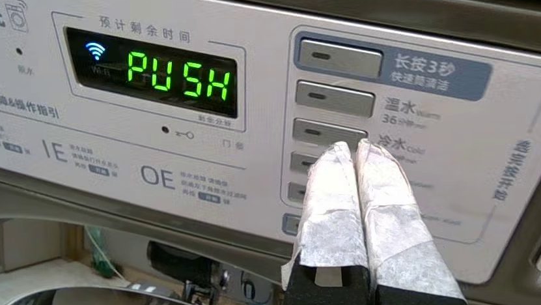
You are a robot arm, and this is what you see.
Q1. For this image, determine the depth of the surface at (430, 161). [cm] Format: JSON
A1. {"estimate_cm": 15.6}

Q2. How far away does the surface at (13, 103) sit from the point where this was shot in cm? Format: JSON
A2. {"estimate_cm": 20.6}

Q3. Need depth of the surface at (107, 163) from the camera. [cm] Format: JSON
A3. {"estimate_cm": 21.0}

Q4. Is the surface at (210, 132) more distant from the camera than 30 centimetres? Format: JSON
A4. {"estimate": false}

